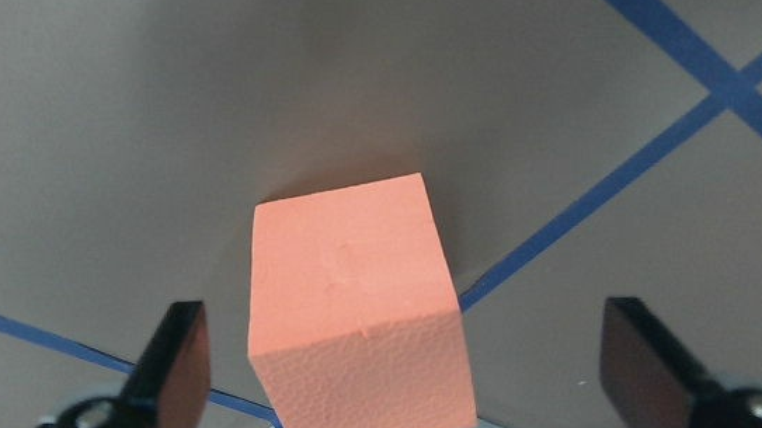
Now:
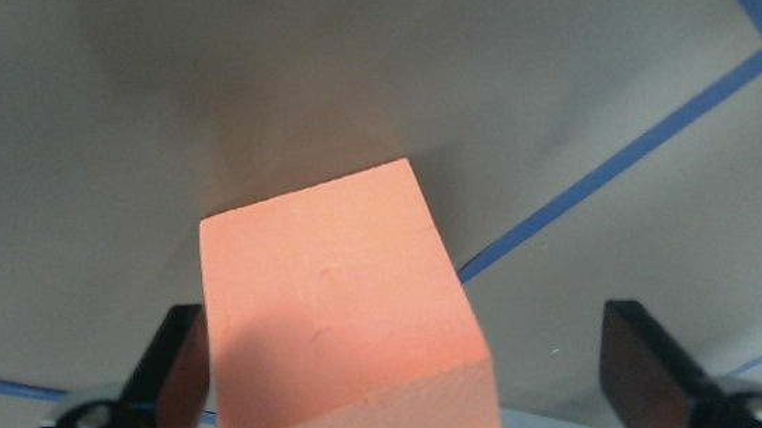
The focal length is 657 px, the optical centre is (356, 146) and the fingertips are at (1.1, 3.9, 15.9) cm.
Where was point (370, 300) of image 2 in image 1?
[375, 267]
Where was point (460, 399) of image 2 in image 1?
[437, 349]
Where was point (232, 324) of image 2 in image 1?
[269, 277]
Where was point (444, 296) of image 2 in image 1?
[431, 268]
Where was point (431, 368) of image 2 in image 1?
[413, 312]
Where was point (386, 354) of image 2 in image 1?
[380, 302]
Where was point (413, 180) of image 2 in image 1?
[422, 188]
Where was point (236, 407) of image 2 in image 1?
[265, 329]
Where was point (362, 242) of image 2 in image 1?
[376, 228]
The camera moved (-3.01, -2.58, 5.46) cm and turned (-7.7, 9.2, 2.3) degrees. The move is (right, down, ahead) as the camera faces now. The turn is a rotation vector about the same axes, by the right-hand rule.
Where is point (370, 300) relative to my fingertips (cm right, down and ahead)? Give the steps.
Match in image 1: (375, 267)
Lens distortion: small
Corrected for the turn = (375, 267) rotated by (7.7, -9.2, -2.3) degrees = (272, 179)
Disparity in y = 179 - 300 = -121 px
Pixels from centre = 179 - 146 = 33 px
Depth = (focal length * move down - pixels from centre * move ahead) / disparity = (657 * (-2.58) - 33 * 5.46) / (-121) = (-1695.06 - 180.18) / (-121) = -1875.24 / (-121) = 15.5 cm
Right of the camera = (x - centre x) * depth / focal length = (370 - 356) * 15.5 / 657 = 0.3 cm
Down from the camera = (y - centre y) * depth / focal length = (300 - 146) * 15.5 / 657 = 3.6 cm
Offset = (right, down, depth) - fingertips = (0.3, 3.6, 15.5) - (1.1, 3.9, 15.9) = (-0.8, -0.3, -0.4) cm
Between the fingers? yes
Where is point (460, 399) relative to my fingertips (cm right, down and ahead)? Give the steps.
Match in image 1: (437, 349)
Lens distortion: small
Corrected for the turn = (437, 349) rotated by (7.7, -9.2, -2.3) degrees = (336, 253)
Disparity in y = 253 - 399 = -146 px
Pixels from centre = 253 - 146 = 107 px
Depth = (focal length * move down - pixels from centre * move ahead) / disparity = (657 * (-2.58) - 107 * 5.46) / (-146) = (-1695.06 - 584.22) / (-146) = -2279.28 / (-146) = 15.6 cm
Right of the camera = (x - centre x) * depth / focal length = (460 - 356) * 15.6 / 657 = 2.5 cm
Down from the camera = (y - centre y) * depth / focal length = (399 - 146) * 15.6 / 657 = 6.0 cm
Offset = (right, down, depth) - fingertips = (2.5, 6.0, 15.6) - (1.1, 3.9, 15.9) = (1.4, 2.1, -0.3) cm
Between the fingers? no
